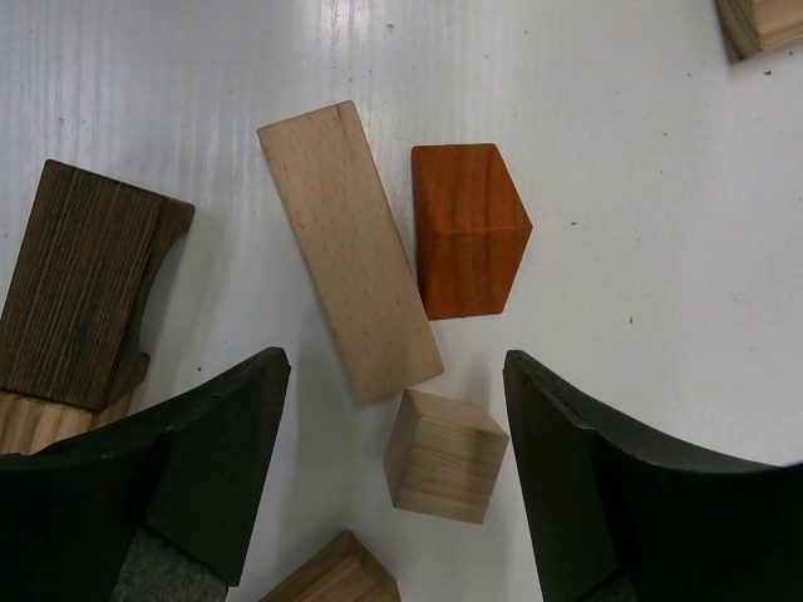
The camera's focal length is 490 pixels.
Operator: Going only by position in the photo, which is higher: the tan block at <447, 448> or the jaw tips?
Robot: The jaw tips
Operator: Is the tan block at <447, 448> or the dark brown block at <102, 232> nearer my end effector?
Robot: The tan block
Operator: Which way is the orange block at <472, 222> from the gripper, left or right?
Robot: Right
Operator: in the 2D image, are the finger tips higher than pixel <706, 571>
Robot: Yes
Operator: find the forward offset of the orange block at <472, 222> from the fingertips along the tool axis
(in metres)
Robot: Approx. 0.026 metres
